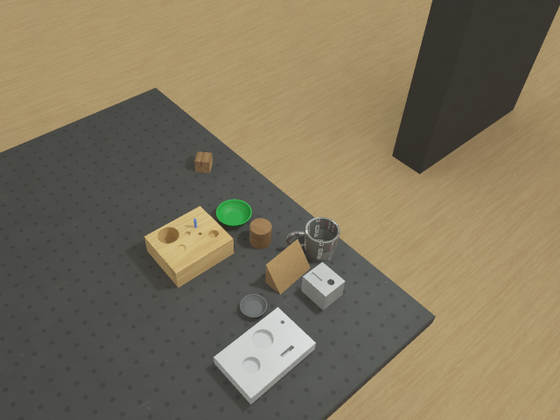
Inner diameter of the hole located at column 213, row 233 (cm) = 2 centimeters
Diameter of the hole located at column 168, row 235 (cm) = 5 centimeters
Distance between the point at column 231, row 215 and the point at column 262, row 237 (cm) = 12 centimeters
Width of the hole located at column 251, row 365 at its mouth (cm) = 3 centimeters
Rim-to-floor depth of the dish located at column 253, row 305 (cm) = 1 centimeter
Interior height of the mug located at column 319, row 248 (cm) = 6 centimeters
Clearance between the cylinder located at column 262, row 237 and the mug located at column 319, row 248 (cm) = 3 centimeters
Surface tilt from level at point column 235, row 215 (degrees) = 1°
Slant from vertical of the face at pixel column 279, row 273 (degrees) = 34°
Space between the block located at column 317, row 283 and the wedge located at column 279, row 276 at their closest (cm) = 2 centimeters
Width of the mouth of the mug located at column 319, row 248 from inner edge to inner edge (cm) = 6 centimeters
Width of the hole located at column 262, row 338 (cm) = 4 centimeters
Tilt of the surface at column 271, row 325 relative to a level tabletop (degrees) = 0°
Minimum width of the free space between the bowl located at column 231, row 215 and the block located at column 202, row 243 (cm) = 2 centimeters
